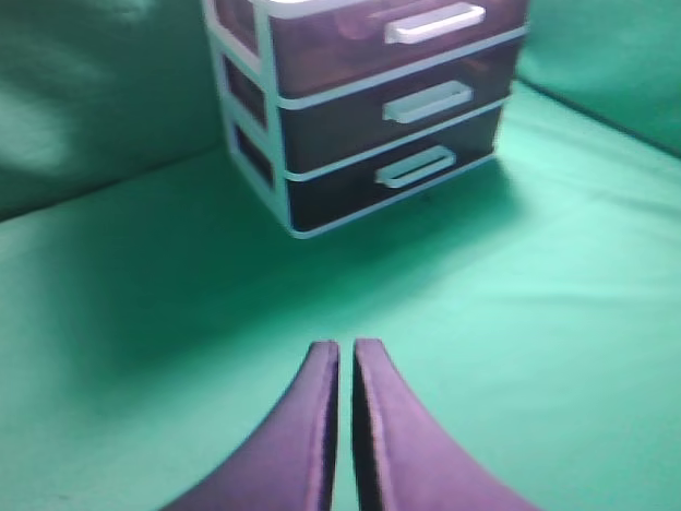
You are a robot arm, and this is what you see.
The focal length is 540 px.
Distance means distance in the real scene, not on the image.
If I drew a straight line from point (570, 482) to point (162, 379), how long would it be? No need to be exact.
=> ~15 inches
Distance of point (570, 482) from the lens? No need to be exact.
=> I'd estimate 18 inches.
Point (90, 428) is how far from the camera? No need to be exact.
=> Maybe 20 inches.
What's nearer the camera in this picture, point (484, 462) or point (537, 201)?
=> Point (484, 462) is closest.
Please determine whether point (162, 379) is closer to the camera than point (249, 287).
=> Yes.
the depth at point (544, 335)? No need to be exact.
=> 22 inches.
